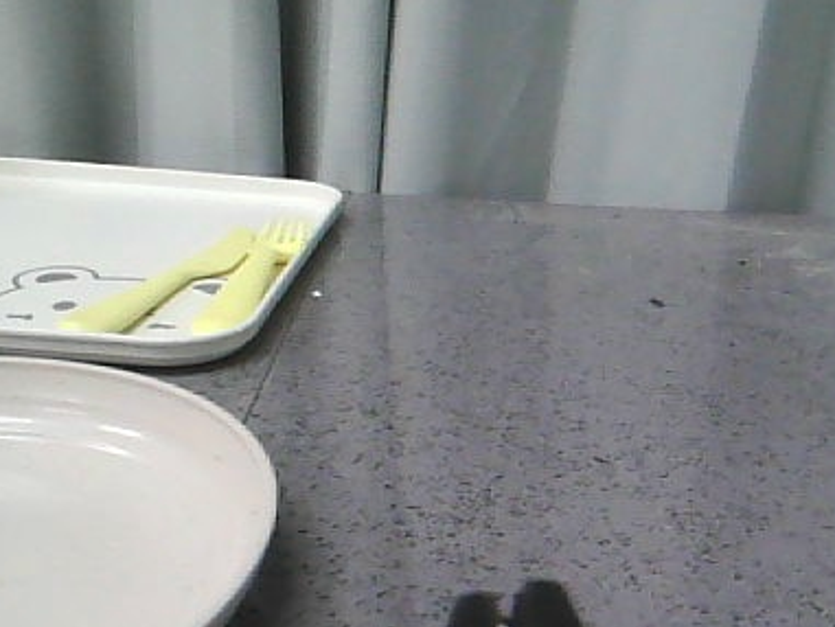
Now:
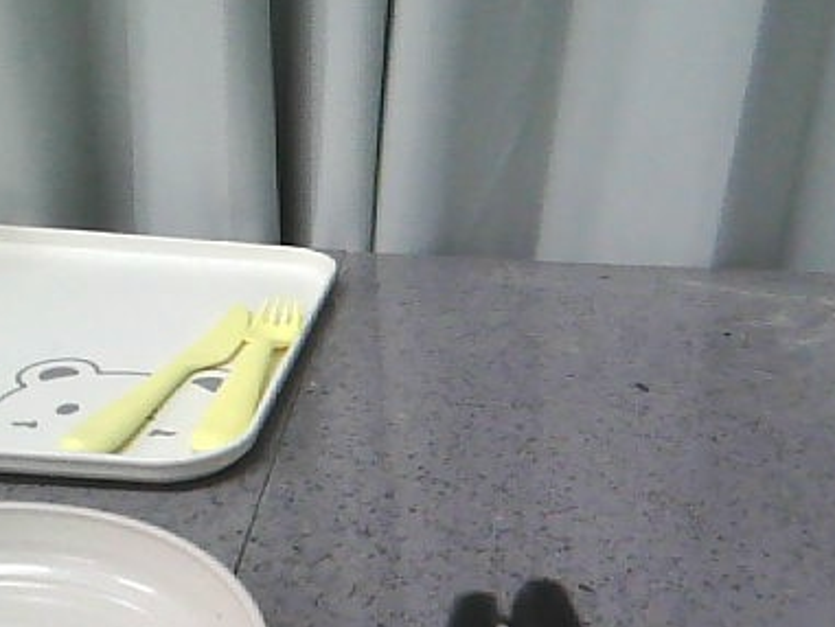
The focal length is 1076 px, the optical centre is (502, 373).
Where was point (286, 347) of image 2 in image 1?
[288, 260]
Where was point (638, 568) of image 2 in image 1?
[656, 445]
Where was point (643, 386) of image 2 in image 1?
[657, 302]
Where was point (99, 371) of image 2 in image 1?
[97, 277]
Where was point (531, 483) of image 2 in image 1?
[543, 375]
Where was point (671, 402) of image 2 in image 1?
[687, 315]
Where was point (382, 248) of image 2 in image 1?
[388, 189]
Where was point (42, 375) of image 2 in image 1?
[39, 279]
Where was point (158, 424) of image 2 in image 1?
[157, 319]
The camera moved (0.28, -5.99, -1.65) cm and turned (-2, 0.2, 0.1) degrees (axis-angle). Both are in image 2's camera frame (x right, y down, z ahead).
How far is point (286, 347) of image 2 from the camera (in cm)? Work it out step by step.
Match in image 1: (288, 260)
Lens distortion: small
Corrected for the turn = (288, 260) rotated by (2, -0.2, -0.1) degrees = (283, 222)
Parallax in y = 222 - 347 = -125 px
Pixels from centre = 222 - 373 = -151 px
Depth = (focal length * move down - pixels from centre * move ahead) / parallax = (1076 * (-5.99) - (-151) * (-1.65)) / (-125) = (-6445.24 - 249.15) / (-125) = -6694.39 / (-125) = 53.6 cm
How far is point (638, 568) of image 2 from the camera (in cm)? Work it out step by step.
Match in image 1: (656, 445)
Lens distortion: small
Corrected for the turn = (656, 445) rotated by (2, -0.2, -0.1) degrees = (652, 407)
Parallax in y = 407 - 568 = -161 px
Pixels from centre = 407 - 373 = 34 px
Depth = (focal length * move down - pixels from centre * move ahead) / parallax = (1076 * (-5.99) - 34 * (-1.65)) / (-161) = (-6445.24 - (-56.1)) / (-161) = -6389.14 / (-161) = 39.7 cm
